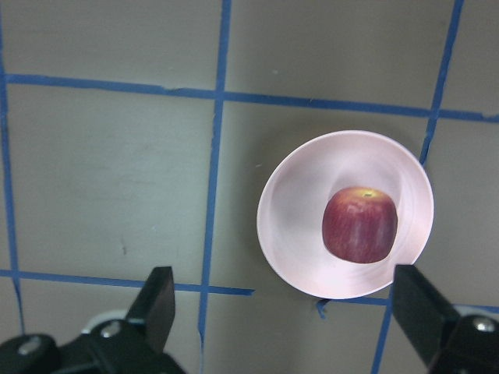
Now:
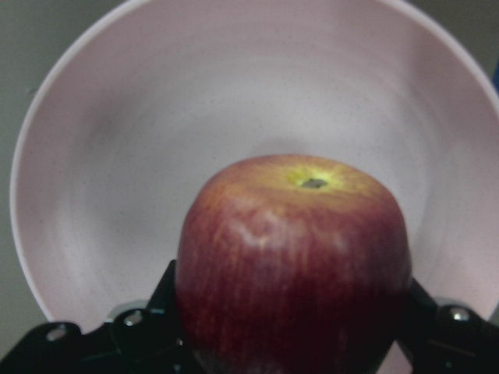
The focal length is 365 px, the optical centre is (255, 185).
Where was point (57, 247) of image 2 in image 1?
[264, 223]
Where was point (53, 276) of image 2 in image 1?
[264, 234]
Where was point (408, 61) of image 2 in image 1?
[391, 154]
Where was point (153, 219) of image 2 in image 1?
[298, 211]
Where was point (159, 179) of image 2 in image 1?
[301, 196]
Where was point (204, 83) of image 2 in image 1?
[321, 161]
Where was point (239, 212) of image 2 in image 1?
[349, 201]
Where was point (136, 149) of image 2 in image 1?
[294, 185]
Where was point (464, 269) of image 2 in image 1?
[416, 224]
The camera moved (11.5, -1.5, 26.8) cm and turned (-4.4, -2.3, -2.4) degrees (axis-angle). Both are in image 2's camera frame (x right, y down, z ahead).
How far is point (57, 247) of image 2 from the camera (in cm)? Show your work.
In image 1: (264, 223)
Lens distortion: small
Corrected for the turn = (264, 223) rotated by (4.4, 2.3, 2.4) degrees = (278, 196)
Parallax in x = 278 - 57 = 221 px
Pixels from centre = 278 - 255 = 23 px
Depth = (focal length * move right - pixels from centre * move ahead) / parallax = (365 * 11.5 - 23 * 26.8) / 221 = (4197.5 - 616.4) / 221 = 3581.1 / 221 = 16.2 cm
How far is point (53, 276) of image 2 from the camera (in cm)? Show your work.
In image 1: (264, 234)
Lens distortion: small
Corrected for the turn = (264, 234) rotated by (4.4, 2.3, 2.4) degrees = (277, 206)
Parallax in x = 277 - 53 = 224 px
Pixels from centre = 277 - 255 = 22 px
Depth = (focal length * move right - pixels from centre * move ahead) / parallax = (365 * 11.5 - 22 * 26.8) / 224 = (4197.5 - 589.6) / 224 = 3607.9 / 224 = 16.1 cm
